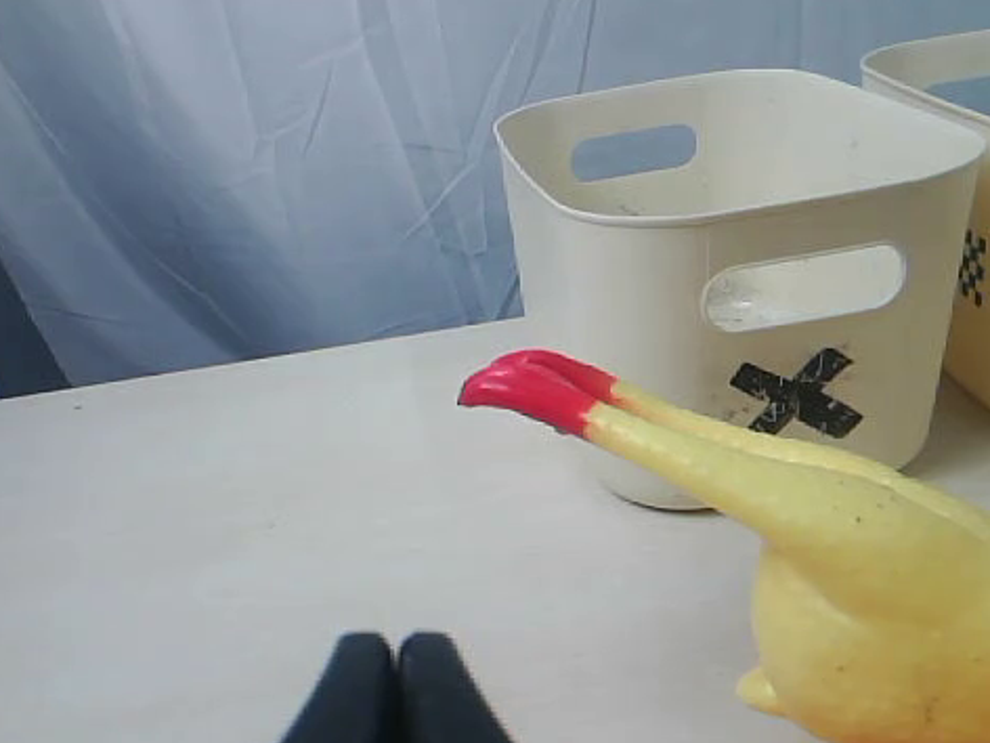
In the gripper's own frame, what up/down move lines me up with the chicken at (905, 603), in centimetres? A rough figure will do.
6 cm down
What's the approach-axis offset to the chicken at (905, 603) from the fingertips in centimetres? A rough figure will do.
~13 cm
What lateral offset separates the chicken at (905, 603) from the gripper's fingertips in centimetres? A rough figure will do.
13 cm to the right
